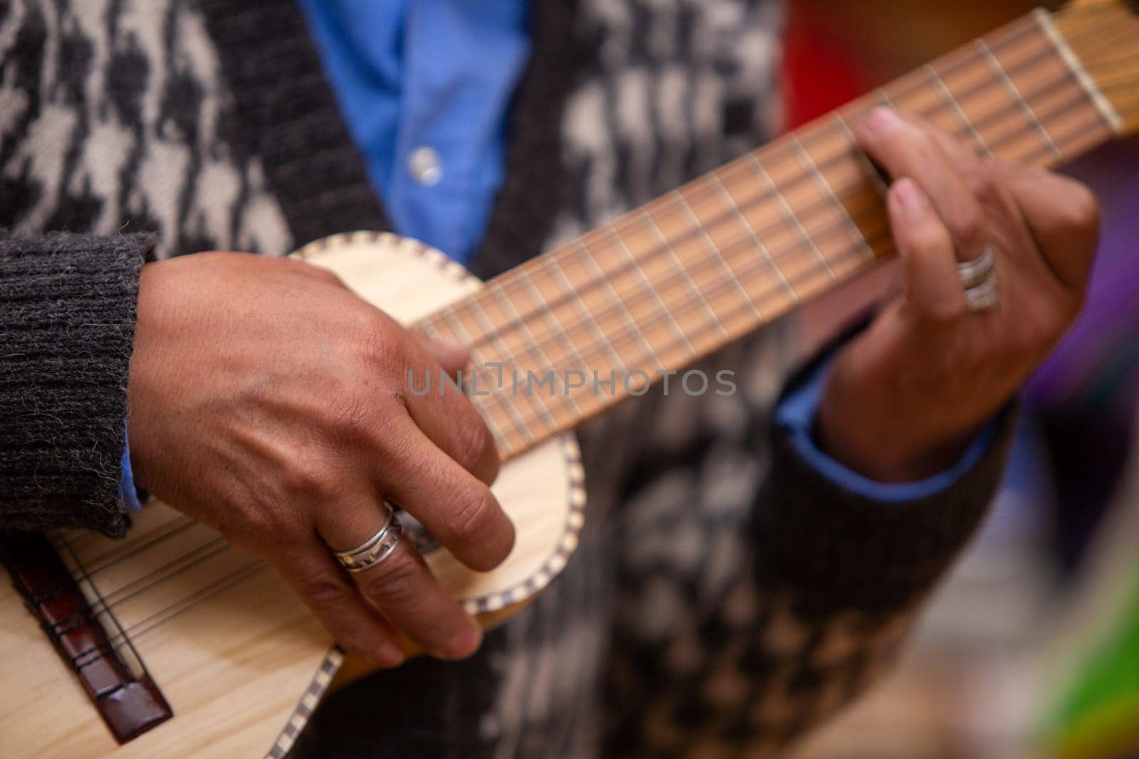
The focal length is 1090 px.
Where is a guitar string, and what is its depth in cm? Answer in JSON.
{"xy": [134, 594], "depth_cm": 33.5}
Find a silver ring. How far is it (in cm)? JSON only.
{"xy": [373, 545], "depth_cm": 30.5}
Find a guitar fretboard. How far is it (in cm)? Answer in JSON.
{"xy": [744, 239], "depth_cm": 36.9}
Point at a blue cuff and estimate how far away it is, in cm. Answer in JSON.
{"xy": [848, 478], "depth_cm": 40.1}
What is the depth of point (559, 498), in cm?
35.8
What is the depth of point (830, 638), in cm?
44.9
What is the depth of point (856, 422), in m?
0.404
